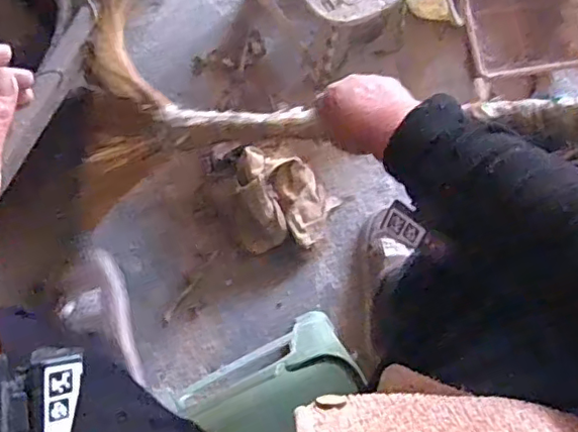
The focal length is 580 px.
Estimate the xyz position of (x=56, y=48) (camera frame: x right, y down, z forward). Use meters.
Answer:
(-0.354, -0.255, 0.873)

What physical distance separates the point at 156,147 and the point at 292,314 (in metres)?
0.39

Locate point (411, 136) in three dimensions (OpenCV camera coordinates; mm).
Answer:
(102, -67, 485)

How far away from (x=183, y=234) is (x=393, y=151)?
1.835ft

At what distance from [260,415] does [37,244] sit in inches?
18.92

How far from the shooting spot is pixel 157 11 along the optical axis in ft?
3.72

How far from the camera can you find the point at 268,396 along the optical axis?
0.61m

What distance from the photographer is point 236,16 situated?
3.675 ft

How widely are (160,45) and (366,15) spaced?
422 millimetres

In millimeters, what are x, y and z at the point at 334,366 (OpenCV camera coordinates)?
(51, 168, 655)

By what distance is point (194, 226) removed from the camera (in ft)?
3.27

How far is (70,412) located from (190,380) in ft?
2.05

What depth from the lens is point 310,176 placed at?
0.98m

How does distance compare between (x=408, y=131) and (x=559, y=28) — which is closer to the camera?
(x=408, y=131)

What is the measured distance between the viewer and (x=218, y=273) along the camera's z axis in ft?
3.30

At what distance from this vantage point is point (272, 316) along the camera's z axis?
1.01 meters

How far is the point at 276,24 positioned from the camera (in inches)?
42.90

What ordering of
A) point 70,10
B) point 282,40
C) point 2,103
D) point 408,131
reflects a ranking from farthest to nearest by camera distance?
point 282,40 > point 70,10 > point 408,131 > point 2,103

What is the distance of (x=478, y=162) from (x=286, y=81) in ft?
2.35

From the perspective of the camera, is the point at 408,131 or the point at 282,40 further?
the point at 282,40

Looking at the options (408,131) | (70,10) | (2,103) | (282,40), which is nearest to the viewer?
(2,103)

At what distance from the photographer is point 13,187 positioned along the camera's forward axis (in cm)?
85.9

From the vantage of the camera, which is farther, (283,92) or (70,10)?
(283,92)
